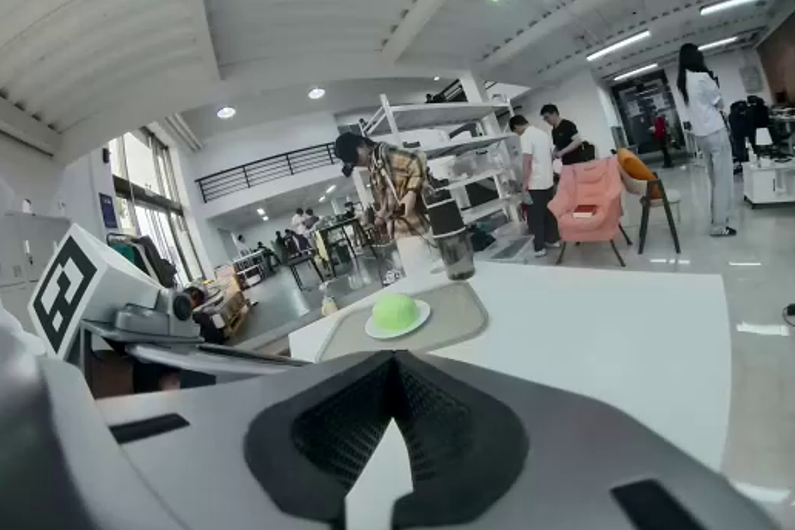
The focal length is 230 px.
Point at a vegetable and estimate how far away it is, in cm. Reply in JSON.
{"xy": [396, 310], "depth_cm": 47.2}
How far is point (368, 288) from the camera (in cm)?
268.9
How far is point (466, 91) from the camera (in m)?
3.34
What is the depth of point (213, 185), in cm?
592.4
